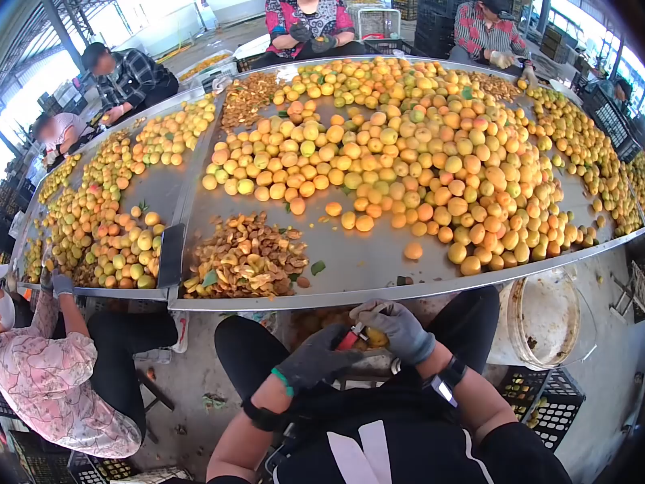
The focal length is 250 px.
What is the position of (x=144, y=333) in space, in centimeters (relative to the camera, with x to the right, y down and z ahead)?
(-61.1, 31.9, 64.9)

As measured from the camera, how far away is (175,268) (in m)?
0.508

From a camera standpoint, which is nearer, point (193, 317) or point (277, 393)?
point (277, 393)

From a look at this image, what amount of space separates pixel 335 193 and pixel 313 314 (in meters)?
0.337

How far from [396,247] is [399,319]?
9.58 inches

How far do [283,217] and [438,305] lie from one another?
0.659m

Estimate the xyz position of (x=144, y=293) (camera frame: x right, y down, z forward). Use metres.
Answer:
(-0.441, 0.131, 0.493)

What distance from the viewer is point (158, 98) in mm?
992

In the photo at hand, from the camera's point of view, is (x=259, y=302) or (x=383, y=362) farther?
(x=383, y=362)

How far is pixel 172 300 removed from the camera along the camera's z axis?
1.587 ft

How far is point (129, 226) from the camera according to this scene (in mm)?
609

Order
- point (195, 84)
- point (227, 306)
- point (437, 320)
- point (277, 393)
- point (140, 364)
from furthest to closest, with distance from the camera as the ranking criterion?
point (195, 84), point (140, 364), point (437, 320), point (227, 306), point (277, 393)

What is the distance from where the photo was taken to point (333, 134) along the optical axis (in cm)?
63.5

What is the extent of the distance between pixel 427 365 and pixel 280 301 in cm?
29.6

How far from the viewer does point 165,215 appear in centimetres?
66.2

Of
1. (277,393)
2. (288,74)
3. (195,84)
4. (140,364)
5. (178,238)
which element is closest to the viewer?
(277,393)

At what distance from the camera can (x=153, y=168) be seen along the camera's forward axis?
75.1cm

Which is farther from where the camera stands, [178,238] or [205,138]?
[205,138]

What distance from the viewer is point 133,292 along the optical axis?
0.496m

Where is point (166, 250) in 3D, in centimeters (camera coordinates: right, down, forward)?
(-38.4, 2.0, 52.6)

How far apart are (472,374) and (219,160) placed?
787 mm

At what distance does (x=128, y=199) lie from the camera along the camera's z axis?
2.291 ft

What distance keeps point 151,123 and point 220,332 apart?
92.3cm
